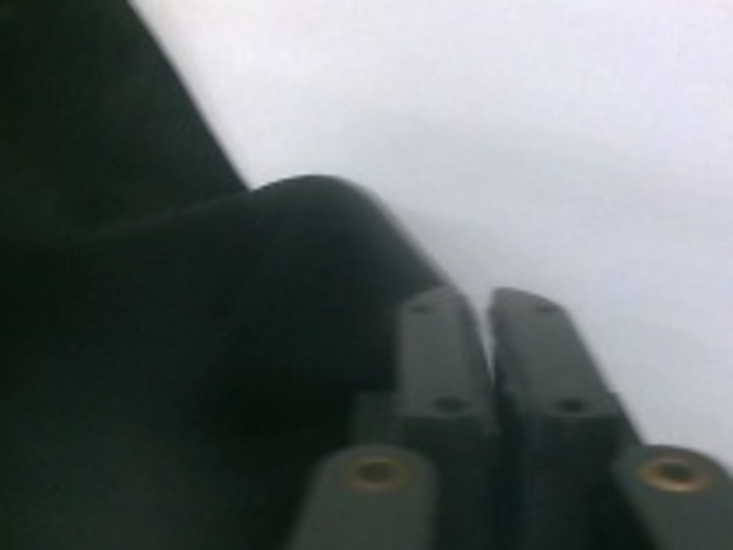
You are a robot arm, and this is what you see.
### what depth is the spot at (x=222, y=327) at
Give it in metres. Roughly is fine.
0.14 m.

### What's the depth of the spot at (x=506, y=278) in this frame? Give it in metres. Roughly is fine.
0.15 m.

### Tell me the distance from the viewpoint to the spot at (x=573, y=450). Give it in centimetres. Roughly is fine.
8 cm.

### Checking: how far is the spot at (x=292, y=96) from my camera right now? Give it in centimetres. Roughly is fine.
17 cm.

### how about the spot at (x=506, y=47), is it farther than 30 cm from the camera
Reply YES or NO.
NO.

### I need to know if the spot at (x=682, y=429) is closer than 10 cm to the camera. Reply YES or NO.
NO.

